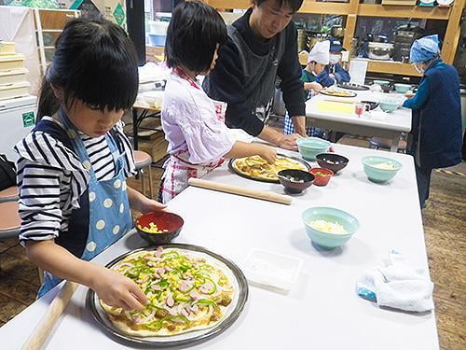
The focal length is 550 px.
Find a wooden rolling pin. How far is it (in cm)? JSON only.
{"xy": [240, 190], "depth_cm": 184.0}
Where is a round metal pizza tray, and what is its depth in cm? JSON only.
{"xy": [260, 178], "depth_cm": 198.1}
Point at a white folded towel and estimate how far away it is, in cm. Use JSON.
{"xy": [397, 286], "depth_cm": 139.1}
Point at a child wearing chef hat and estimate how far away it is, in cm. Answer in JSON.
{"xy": [311, 81], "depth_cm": 424.6}
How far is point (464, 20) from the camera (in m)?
4.69
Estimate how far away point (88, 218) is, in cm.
152.4
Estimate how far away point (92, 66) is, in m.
1.35
